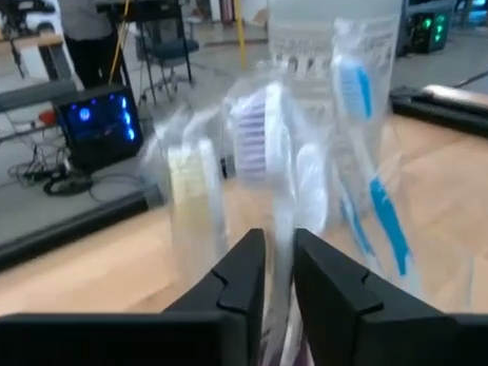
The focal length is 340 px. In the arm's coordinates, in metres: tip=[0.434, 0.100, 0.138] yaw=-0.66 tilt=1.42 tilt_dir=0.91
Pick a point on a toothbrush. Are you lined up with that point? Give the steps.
Toothbrush: pixel (260, 140)
Where the gripper would land if lowered straight down: (275, 240)
Gap right in the image ≈ -0.004 m
Gap up in the image ≈ 0.017 m
Image right, in the arm's axes = (cos(yaw), sin(yaw)) = (cos(-0.66), sin(-0.66)) = (0.790, -0.613)
Image up, in the arm's axes = (-sin(yaw), cos(yaw)) = (0.613, 0.790)
Move = gap right · image right + gap up · image up = -0.004 · (0.790, -0.613) + 0.017 · (0.613, 0.790) = (0.007, 0.016) m
Target = tip + move = (0.434, 0.100) + (0.007, 0.016) = (0.441, 0.116) m
Distance to move = √(0.007² + 0.016²) = 0.017 m
Lined up (within 0.02 m)? 0.017 < 0.02, so yes
